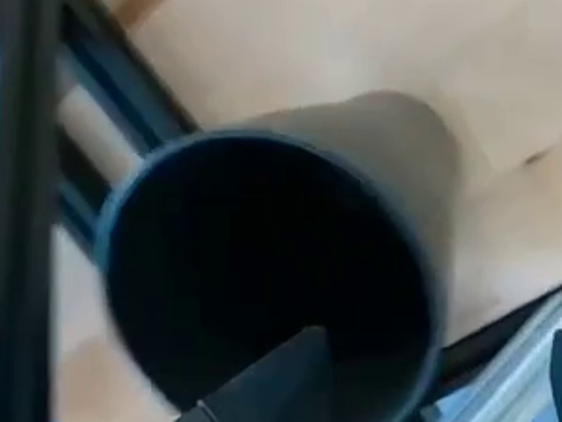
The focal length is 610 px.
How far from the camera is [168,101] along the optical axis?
27.2cm

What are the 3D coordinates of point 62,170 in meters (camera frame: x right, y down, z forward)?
(-0.093, -0.017, 0.287)

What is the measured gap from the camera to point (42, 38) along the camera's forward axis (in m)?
0.235

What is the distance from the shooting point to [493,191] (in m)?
0.242

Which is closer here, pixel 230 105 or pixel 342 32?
pixel 342 32

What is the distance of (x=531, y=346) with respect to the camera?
226mm

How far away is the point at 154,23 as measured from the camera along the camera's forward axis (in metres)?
0.268

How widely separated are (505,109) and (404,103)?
4.0cm

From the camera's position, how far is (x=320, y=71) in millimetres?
251

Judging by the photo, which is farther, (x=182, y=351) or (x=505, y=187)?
(x=505, y=187)

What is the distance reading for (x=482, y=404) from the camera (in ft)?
0.711

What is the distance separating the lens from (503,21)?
21.9cm

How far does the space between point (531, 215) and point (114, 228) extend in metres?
0.169

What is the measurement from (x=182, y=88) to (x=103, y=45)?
0.033 meters

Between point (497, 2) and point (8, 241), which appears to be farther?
point (497, 2)

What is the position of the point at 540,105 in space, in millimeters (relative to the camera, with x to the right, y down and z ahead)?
(101, -42, 224)

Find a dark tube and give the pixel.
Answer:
(279, 279)
